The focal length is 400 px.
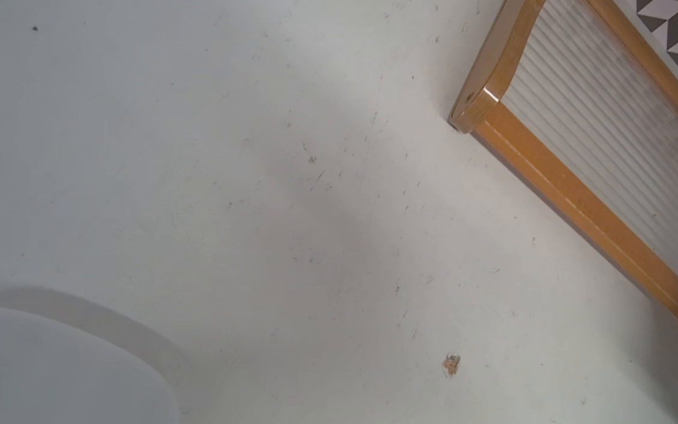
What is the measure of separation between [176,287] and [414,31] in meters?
0.194

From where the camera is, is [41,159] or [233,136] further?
[233,136]

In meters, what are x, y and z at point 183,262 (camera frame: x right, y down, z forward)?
(-0.060, 0.020, 0.165)

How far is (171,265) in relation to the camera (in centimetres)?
16.3

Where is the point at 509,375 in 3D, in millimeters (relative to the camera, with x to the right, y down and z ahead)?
(94, 84, 204)

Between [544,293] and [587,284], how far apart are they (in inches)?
1.66

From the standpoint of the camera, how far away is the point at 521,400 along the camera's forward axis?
202 mm

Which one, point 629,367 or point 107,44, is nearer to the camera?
point 107,44

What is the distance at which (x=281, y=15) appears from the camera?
22.3cm

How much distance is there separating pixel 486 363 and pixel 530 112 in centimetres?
15.3

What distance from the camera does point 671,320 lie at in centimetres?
27.1

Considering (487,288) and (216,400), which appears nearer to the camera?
(216,400)

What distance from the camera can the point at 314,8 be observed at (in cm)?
23.3

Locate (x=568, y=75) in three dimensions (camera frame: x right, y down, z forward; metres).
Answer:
(0.164, -0.089, 0.288)

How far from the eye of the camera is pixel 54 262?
0.150m

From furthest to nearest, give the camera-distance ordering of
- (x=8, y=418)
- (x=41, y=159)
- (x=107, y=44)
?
(x=107, y=44), (x=41, y=159), (x=8, y=418)

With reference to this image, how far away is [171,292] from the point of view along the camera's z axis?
0.159 meters

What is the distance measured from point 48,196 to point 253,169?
0.074m

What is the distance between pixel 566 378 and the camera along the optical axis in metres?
0.218

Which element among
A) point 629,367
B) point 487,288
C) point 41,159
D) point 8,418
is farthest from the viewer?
point 629,367

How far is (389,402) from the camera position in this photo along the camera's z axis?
0.175 metres

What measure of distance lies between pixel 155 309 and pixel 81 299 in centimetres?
2.3

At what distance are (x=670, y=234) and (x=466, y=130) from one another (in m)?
0.193
